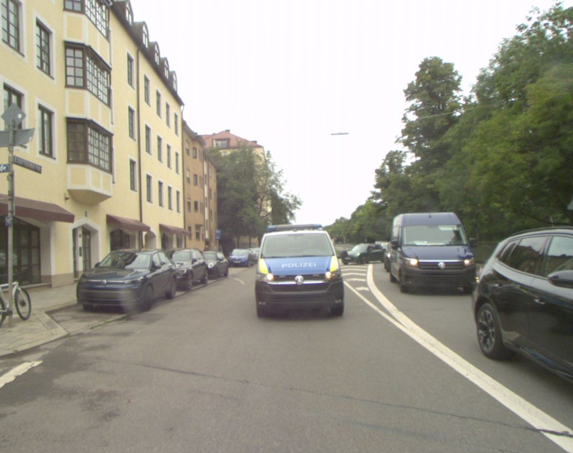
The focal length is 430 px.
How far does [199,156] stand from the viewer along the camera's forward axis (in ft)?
145

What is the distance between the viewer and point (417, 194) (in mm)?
50399

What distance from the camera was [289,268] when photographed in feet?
30.1

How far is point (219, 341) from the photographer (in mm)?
7570

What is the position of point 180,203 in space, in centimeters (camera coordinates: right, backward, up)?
(-963, -3724, 203)

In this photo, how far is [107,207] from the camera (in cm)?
2099

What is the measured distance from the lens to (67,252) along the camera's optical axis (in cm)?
1644

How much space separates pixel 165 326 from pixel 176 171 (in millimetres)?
28096

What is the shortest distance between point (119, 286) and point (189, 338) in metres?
3.42

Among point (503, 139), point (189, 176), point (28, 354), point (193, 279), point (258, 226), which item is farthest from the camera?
point (258, 226)

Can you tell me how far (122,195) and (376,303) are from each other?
16.4m

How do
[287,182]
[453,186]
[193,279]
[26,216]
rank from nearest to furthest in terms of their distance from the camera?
1. [26,216]
2. [193,279]
3. [453,186]
4. [287,182]

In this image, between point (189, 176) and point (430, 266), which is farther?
point (189, 176)

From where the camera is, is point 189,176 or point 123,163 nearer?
point 123,163

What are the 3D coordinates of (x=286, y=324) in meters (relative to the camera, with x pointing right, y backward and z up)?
(-0.04, -9.07, -2.09)

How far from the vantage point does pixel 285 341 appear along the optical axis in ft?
24.9

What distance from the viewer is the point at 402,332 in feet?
26.9

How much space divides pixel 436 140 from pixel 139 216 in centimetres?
3335

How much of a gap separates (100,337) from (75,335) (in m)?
0.60

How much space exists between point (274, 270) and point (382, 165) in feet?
216

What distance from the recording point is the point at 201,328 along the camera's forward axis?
889cm

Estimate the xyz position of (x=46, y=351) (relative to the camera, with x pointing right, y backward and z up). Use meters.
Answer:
(-4.24, -6.87, -2.18)
